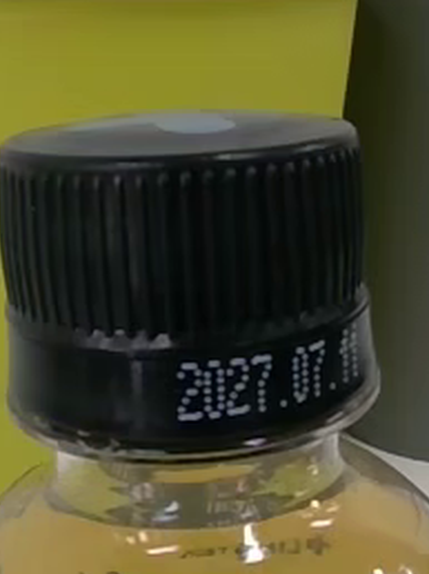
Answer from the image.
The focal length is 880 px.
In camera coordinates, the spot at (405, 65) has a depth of 360 millimetres.
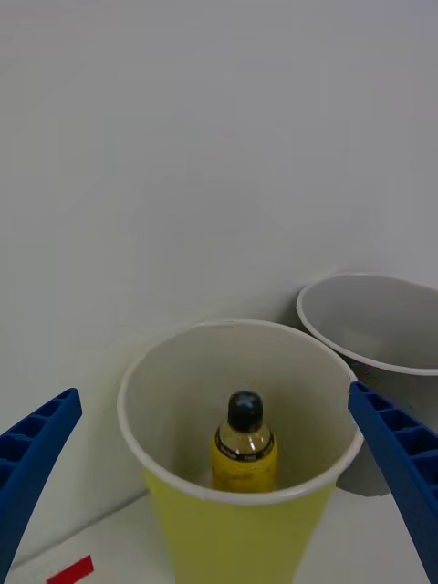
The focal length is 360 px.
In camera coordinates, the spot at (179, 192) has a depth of 316 millimetres.
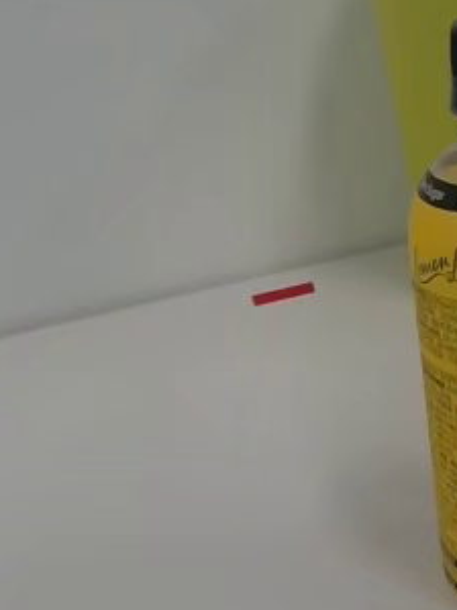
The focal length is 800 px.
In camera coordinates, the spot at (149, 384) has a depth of 524 millimetres.
